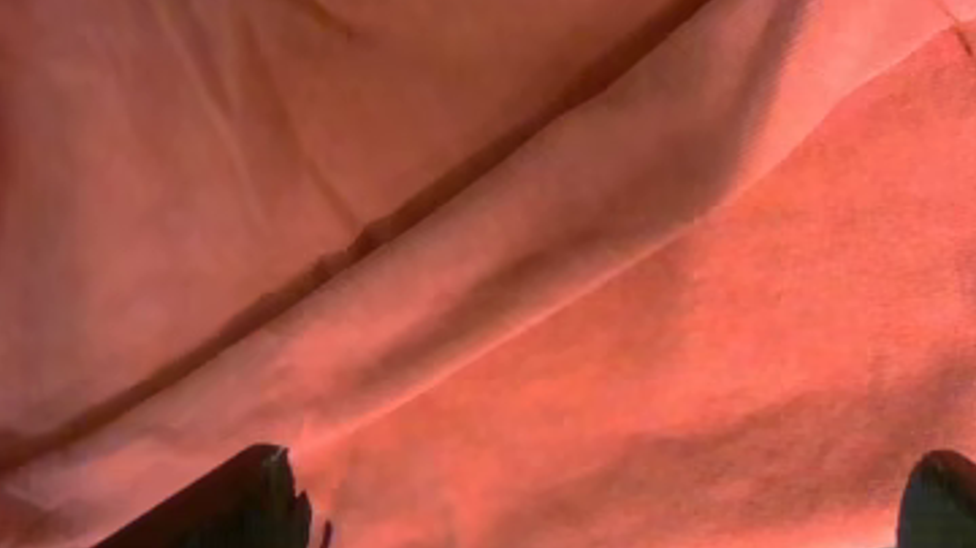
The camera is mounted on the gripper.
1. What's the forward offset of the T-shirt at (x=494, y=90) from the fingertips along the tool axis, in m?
0.092
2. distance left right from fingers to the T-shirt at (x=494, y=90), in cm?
left 2.1
